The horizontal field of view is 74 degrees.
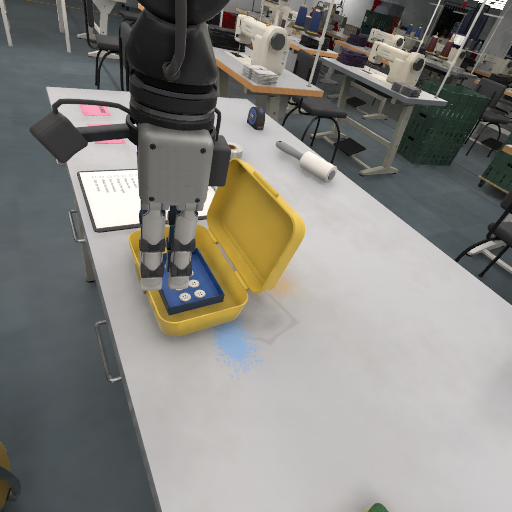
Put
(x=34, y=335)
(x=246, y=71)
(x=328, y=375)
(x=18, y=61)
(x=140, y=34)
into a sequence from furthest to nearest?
(x=18, y=61)
(x=246, y=71)
(x=34, y=335)
(x=328, y=375)
(x=140, y=34)

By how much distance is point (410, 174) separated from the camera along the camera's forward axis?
140.87 inches

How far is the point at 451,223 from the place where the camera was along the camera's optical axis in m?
2.891

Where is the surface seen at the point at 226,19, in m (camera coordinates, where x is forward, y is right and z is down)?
(5.838, -0.507, -4.064)

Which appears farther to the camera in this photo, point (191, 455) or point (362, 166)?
point (362, 166)

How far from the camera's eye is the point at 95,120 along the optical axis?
98.2 centimetres

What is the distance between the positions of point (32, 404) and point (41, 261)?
2.424ft

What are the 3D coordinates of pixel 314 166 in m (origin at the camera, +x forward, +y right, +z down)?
(0.969, 0.167, -0.255)

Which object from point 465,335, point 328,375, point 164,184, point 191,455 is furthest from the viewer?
point 465,335

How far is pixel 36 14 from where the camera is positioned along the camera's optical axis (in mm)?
5682

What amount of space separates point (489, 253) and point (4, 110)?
3989mm

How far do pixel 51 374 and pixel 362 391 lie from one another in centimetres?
121.2

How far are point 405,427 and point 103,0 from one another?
5376 millimetres

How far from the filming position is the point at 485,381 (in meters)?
0.540

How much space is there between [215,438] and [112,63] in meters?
5.194

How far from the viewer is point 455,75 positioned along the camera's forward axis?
504.9 cm

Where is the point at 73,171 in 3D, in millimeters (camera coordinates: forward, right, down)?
(756, -406, -188)

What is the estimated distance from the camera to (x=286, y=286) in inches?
24.14

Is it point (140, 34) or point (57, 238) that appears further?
point (57, 238)

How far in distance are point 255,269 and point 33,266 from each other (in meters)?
1.498

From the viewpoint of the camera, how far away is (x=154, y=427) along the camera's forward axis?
388 millimetres

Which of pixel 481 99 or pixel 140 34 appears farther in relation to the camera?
pixel 481 99

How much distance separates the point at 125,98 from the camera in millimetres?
1166
